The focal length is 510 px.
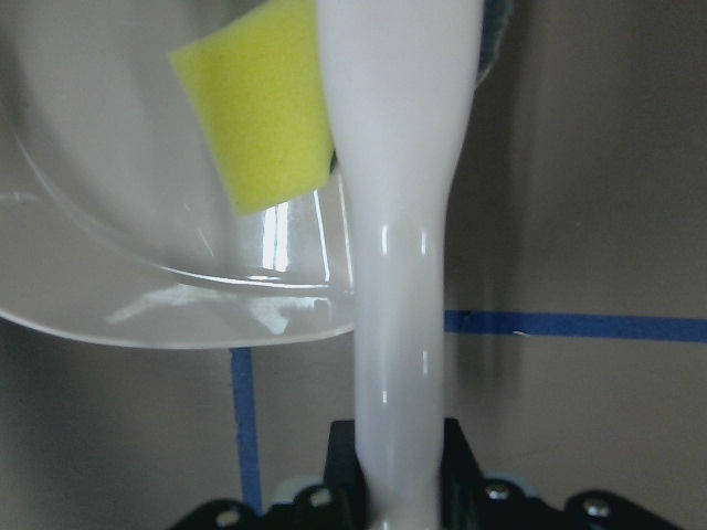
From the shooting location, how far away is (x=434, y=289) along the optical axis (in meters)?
0.128

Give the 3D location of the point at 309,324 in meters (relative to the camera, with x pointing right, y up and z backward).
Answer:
(-0.018, -0.022, -0.201)

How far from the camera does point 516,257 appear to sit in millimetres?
201

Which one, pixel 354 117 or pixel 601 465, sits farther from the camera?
pixel 601 465

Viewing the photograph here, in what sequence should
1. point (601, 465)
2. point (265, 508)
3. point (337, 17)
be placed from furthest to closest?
point (265, 508)
point (601, 465)
point (337, 17)

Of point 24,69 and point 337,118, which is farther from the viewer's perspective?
point 24,69

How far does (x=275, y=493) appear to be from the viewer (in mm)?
250

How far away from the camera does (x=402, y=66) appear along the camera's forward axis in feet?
0.387

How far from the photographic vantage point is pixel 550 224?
0.195 m

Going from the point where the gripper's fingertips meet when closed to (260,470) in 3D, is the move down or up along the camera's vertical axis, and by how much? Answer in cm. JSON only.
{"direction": "down", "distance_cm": 4.1}

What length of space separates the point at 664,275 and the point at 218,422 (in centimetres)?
20.2

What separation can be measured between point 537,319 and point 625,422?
0.199 feet

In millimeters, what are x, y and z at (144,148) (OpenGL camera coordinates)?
(-83, 47, -203)

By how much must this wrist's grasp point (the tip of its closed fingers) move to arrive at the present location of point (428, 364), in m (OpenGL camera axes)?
(0.006, 0.033, 0.032)

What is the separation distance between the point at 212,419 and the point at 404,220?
165mm

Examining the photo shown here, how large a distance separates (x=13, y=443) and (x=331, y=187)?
219 mm

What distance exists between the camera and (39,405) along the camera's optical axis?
0.253 m

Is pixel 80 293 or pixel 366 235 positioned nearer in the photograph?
pixel 366 235

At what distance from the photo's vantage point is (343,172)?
0.133 metres

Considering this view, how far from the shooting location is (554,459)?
8.87 inches

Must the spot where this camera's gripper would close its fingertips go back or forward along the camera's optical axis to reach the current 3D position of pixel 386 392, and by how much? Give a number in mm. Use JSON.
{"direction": "back", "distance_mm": 32}

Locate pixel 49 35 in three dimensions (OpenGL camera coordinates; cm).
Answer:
(-11.7, 8.8, -19.5)

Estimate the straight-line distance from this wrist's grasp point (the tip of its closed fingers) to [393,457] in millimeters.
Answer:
33

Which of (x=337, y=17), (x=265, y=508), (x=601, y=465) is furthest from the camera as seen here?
(x=265, y=508)

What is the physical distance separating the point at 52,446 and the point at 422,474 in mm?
219

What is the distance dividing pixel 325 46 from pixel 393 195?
0.040m

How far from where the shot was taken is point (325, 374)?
8.97 inches
